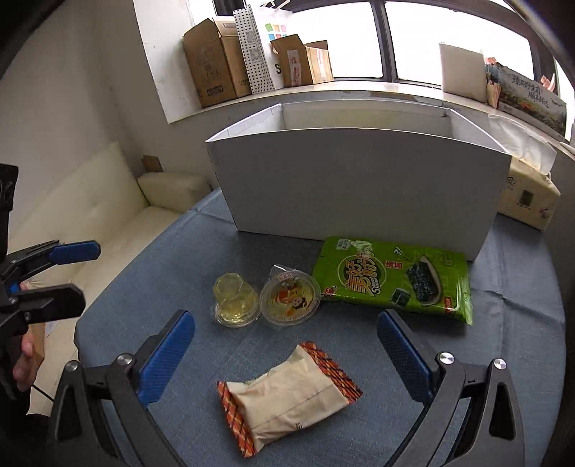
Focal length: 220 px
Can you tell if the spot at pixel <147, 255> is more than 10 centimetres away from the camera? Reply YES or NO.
YES
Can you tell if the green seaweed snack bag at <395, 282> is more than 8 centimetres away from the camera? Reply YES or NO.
YES
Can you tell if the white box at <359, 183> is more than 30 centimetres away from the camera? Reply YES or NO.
NO
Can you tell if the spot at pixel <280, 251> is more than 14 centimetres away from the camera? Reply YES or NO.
YES
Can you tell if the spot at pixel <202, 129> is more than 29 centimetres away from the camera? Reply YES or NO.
YES
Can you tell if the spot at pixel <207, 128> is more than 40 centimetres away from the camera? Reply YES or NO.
YES
